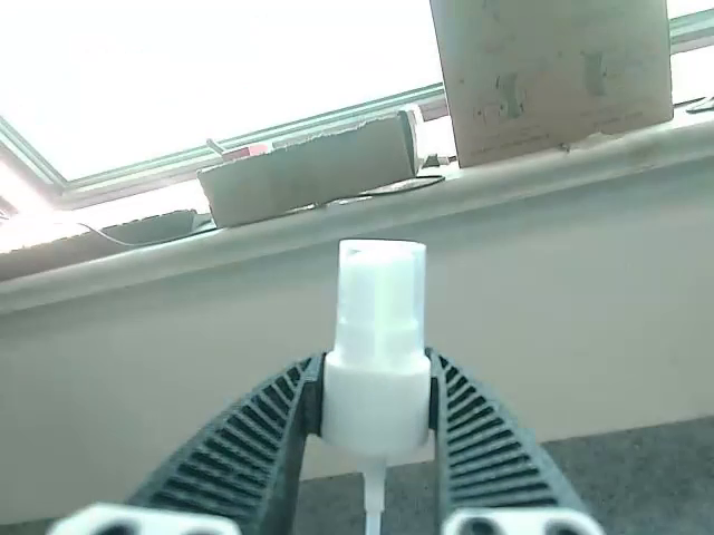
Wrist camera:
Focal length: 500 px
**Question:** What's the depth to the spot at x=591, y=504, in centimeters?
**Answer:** 40.3 cm.

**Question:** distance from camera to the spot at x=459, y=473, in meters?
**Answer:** 0.087 m.

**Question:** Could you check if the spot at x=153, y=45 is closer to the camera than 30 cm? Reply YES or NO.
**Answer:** NO.

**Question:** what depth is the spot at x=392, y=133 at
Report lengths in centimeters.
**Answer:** 40.0 cm.

